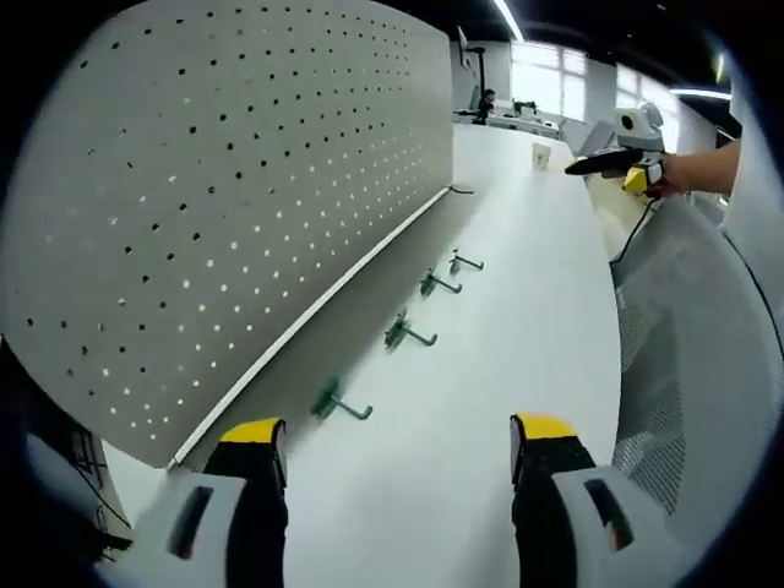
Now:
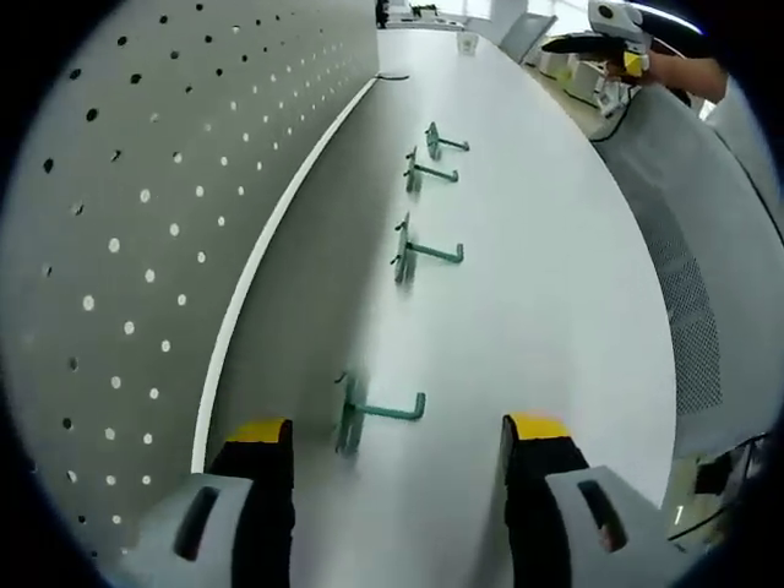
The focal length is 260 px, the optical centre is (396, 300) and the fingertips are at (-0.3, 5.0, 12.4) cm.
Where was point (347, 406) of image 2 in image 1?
[328, 393]
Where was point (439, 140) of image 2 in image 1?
[459, 258]
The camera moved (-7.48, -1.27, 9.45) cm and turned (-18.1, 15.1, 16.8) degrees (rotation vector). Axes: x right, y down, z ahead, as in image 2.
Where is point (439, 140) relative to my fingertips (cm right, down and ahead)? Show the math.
Match in image 1: (459, 258)
Lens distortion: significant, but it mostly cancels in the depth
Without the rotation = (459, 258) rotated by (18.1, -15.1, -16.8) degrees = (364, 160)
Disparity in x = 364 - 439 = -75 px
Pixels from centre = 364 - 396 = -32 px
Depth = (focal length * move right - pixels from centre * move ahead) / disparity = (260 * (-7.48) - (-32) * 9.45) / (-75) = (-1944.8 - (-302.4)) / (-75) = -1642.4 / (-75) = 21.9 cm
Right of the camera ~ 4.3 cm
Down from the camera ~ -15.8 cm
Offset = (right, down, depth) - fingertips = (4.3, -15.8, 21.9) - (-0.3, 5.0, 12.4) = (4.6, -20.8, 9.5) cm
Between the fingers? no
